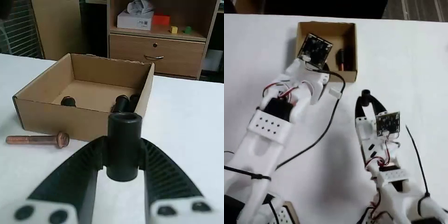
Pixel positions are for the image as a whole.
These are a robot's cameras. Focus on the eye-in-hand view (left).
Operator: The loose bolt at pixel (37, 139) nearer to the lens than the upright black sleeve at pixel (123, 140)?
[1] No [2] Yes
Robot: 1
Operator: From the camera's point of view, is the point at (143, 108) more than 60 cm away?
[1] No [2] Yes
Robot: 1
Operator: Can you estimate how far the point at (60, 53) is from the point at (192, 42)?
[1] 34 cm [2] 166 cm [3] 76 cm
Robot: 3
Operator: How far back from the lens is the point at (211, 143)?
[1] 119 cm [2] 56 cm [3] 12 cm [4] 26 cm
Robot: 4
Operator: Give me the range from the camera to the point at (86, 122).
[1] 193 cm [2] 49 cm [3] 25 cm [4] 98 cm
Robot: 3
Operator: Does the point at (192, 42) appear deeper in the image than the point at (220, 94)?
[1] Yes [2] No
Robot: 1
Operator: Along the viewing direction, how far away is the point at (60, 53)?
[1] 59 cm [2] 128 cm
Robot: 2
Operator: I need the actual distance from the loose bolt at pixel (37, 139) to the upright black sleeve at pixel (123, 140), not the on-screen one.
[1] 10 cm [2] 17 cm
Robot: 2
